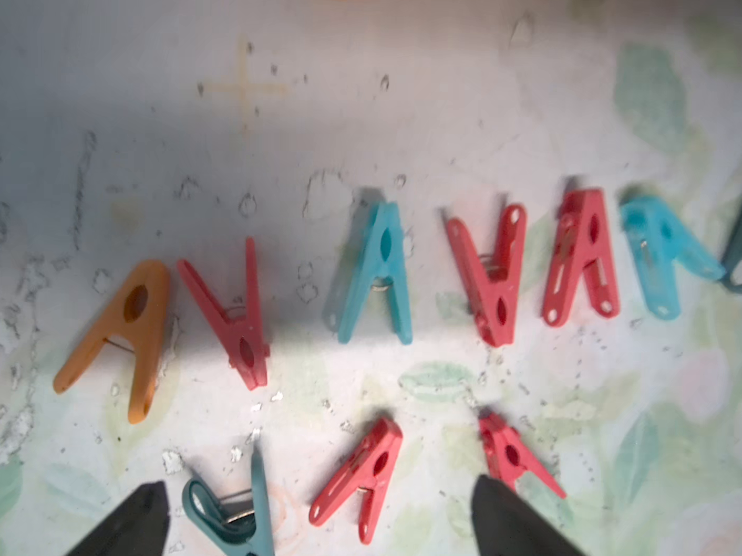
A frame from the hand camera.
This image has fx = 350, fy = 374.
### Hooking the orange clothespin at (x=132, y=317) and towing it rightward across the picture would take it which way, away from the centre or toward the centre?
toward the centre

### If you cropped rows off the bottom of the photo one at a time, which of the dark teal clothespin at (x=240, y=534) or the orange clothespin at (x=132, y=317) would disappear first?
the dark teal clothespin

